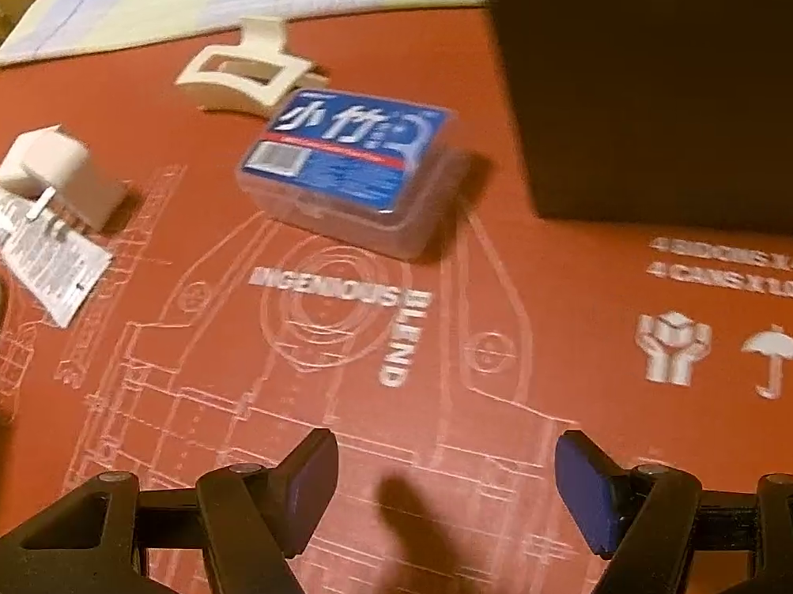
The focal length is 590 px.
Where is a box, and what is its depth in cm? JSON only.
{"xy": [358, 169], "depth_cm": 20.9}
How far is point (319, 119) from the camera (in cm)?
22.7
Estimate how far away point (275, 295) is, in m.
0.231
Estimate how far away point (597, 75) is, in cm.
14.6
